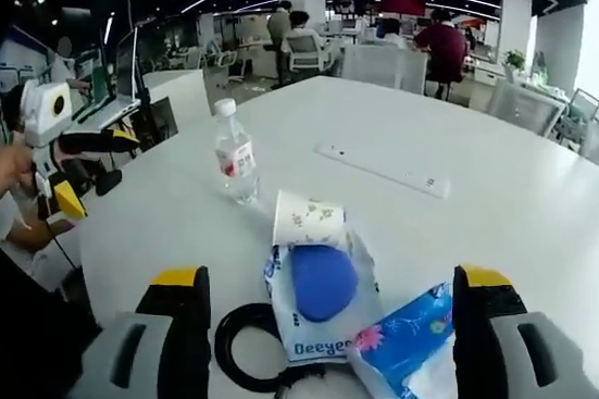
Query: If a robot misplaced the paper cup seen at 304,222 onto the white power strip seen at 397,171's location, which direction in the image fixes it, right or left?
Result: left
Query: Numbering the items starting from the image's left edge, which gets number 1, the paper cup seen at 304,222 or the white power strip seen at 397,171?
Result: the paper cup
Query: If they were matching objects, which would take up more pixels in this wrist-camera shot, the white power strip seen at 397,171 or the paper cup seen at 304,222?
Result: the paper cup
